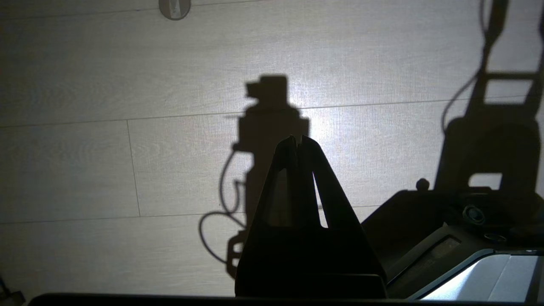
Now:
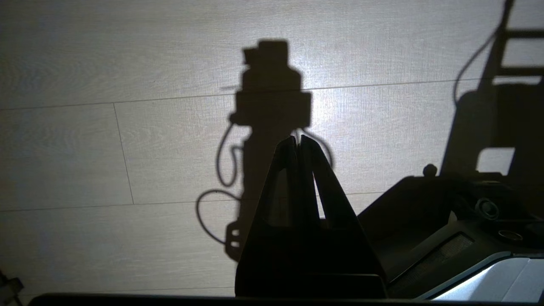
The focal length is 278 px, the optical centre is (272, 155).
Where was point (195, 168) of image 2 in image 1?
[200, 181]
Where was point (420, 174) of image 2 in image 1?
[414, 188]
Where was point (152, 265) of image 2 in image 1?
[154, 278]
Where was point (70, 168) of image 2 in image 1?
[82, 181]
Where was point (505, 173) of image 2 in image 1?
[494, 188]
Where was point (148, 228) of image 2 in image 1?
[152, 241]
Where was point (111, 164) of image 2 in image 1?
[120, 177]
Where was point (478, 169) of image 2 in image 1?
[468, 183]
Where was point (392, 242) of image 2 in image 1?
[390, 255]
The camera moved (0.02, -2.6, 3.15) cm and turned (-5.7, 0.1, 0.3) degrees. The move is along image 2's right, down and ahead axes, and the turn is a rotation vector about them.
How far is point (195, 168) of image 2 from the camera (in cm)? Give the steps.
Same point in image 1: (200, 181)
Lens distortion: small
With the camera's turn undone = (200, 181) rotated by (5.7, -0.1, -0.3) degrees = (200, 154)
Parallax in y = 154 - 168 = -14 px
Pixels from centre = 154 - 155 = -1 px
Depth = (focal length * move down - pixels from centre * move ahead) / parallax = (278 * (-2.6) - (-1) * 3.15) / (-14) = (-722.8 - (-3.15)) / (-14) = -719.65 / (-14) = 51.4 cm
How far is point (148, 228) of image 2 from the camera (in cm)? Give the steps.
Same point in image 1: (152, 241)
Lens distortion: small
With the camera's turn undone = (152, 241) rotated by (5.7, -0.1, -0.3) degrees = (155, 212)
Parallax in y = 212 - 228 = -16 px
Pixels from centre = 212 - 155 = 57 px
Depth = (focal length * move down - pixels from centre * move ahead) / parallax = (278 * (-2.6) - 57 * 3.15) / (-16) = (-722.8 - 179.55) / (-16) = -902.35 / (-16) = 56.4 cm
